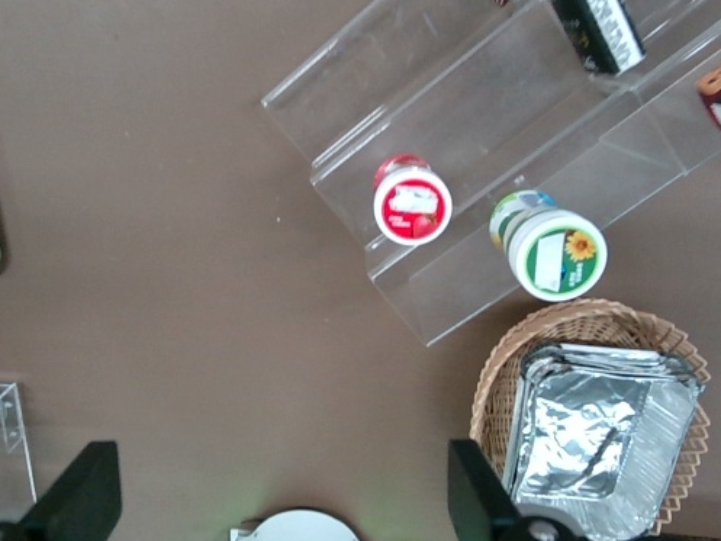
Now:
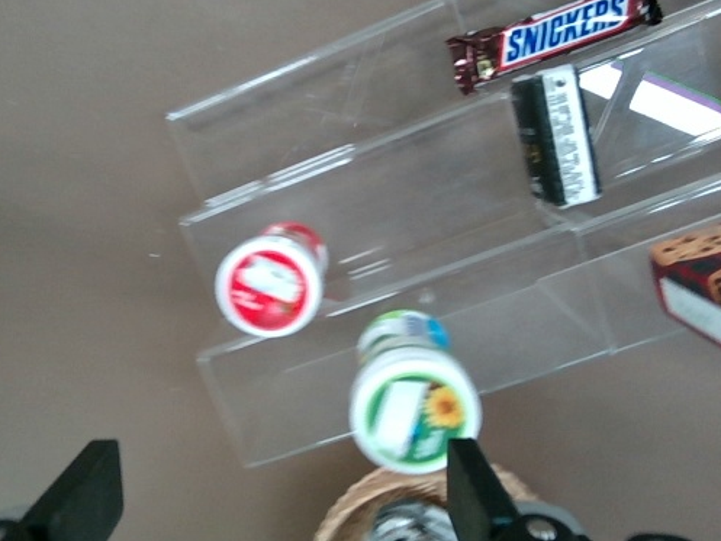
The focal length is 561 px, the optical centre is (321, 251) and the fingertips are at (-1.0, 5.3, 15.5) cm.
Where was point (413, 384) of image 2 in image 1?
[554, 236]
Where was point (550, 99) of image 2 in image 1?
out of view
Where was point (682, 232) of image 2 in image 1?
[715, 61]
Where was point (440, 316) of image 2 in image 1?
[538, 188]
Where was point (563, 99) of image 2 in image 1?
out of view
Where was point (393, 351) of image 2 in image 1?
[530, 220]
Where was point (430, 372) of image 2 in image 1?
[563, 224]
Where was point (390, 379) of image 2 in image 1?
[537, 238]
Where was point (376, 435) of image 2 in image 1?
[536, 281]
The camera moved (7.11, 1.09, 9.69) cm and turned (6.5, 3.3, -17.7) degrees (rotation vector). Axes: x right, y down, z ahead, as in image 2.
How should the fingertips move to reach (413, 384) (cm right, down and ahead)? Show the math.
Same point in image 1: (554, 236)
Lens distortion: small
Corrected for the turn = (554, 236) rotated by (-6.5, -3.3, 17.7) degrees = (504, 364)
Disparity in x = 504 - 413 = 91 px
Pixels from centre = 504 - 321 = 183 px
Depth = (focal length · move right - pixels from centre · move ahead) / disparity = (561 · 7.11 - 183 · 9.69) / 91 = (3988.71 - 1773.27) / 91 = 2215.44 / 91 = 24.3 cm
Right of the camera = (x - centre x) · depth / focal length = (413 - 321) · 24.3 / 561 = 4.0 cm
Down from the camera = (y - centre y) · depth / focal length = (384 - 251) · 24.3 / 561 = 5.8 cm
From the fingertips = (right, down, depth) - fingertips = (4.0, 5.8, 24.3) - (-1.0, 5.3, 15.5) = (5.0, 0.5, 8.8) cm
Between the fingers? no
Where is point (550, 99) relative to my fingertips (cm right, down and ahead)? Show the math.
Same point in image 1: out of view, so can't triangulate
Depth by eye ≈ 30.0 cm
Right of the camera = (x - centre x) · depth / focal length = (550 - 321) · 30.0 / 561 = 12.2 cm
Down from the camera = (y - centre y) · depth / focal length = (99 - 251) · 30.0 / 561 = -8.1 cm
From the fingertips = (right, down, depth) - fingertips = (12.2, -8.1, 30.0) - (-1.0, 5.3, 15.5) = (13.2, -13.4, 14.5) cm
Between the fingers? no
